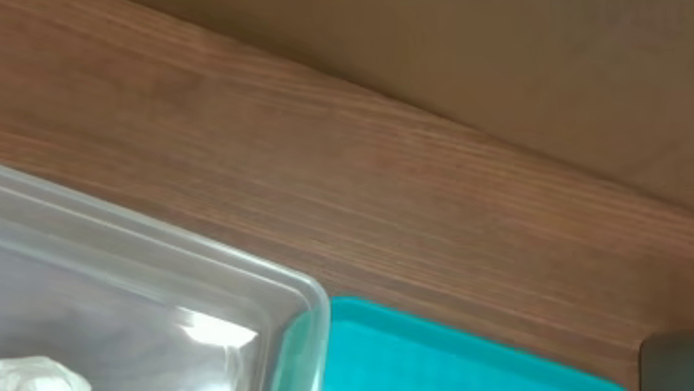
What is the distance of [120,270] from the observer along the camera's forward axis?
37.2cm

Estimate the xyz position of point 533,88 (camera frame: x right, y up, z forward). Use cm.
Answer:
(14.7, 8.6, 49.5)

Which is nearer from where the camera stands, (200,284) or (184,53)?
(200,284)

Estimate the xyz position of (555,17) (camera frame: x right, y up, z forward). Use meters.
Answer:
(0.141, 0.122, 0.426)

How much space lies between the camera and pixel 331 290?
43.9 centimetres

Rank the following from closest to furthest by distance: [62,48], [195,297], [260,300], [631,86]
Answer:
[260,300] < [195,297] < [62,48] < [631,86]

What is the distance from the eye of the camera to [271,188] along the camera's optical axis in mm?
456

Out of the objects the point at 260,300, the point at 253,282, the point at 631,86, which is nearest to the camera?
the point at 253,282

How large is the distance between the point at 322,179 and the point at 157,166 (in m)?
0.130

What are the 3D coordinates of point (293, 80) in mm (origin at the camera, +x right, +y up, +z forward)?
(-47, 97, 504)

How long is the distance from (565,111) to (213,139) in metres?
0.291

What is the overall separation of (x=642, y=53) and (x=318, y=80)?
0.243 metres

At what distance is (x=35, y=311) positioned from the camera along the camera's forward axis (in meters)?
0.351

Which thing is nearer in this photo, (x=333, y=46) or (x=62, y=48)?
(x=62, y=48)

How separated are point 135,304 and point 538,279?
330 mm

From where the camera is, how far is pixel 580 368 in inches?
19.36

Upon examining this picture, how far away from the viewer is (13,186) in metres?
0.290

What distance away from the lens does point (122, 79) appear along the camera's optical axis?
44.7 centimetres

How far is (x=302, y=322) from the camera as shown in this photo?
1.108 feet

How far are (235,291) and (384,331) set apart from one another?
0.134 m

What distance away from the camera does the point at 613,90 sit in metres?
0.480

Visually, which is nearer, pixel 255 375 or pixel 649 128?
pixel 255 375

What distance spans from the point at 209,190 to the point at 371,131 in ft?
0.501
